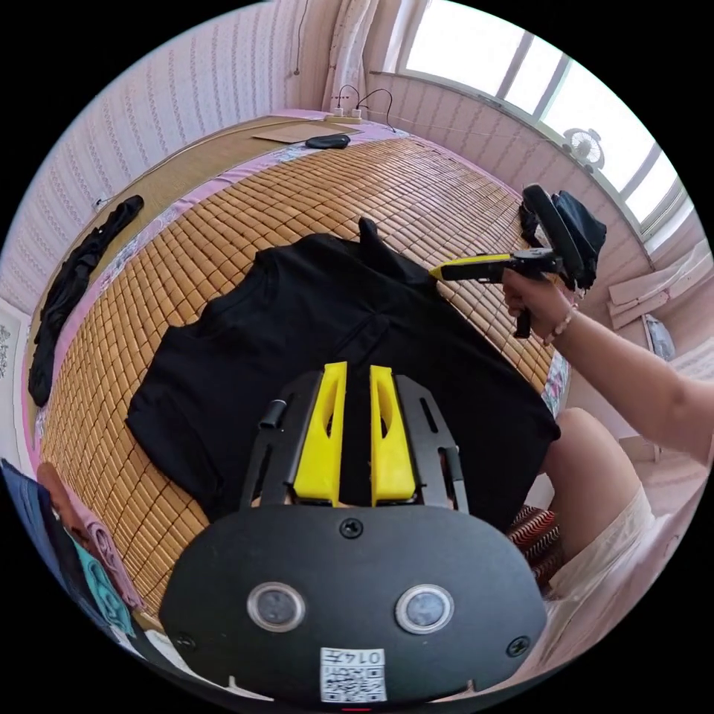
### which of the point at x=460, y=284 and the point at x=517, y=294 does the camera see from farther away
Answer in a sentence.
The point at x=460, y=284 lies farther out.

### What's the depth to the point at x=466, y=276? Tell me briefly.
Close to 28.3 centimetres.

### Of the point at x=391, y=232 and the point at x=253, y=300, which sits deeper in the scene? Answer in a sentence.
The more distant is the point at x=391, y=232.

### Tell me the distance between the camera and the point at x=194, y=314. Answer in a sentence.
I'd say 27.8 centimetres.

### What depth does the camera see the point at x=227, y=457 at? Tell me briefly.
Approximately 22.3 centimetres.

### For the log: distance between the point at x=517, y=294 and the point at x=391, y=232? Tell me briefly.
Looks like 27.0 centimetres.

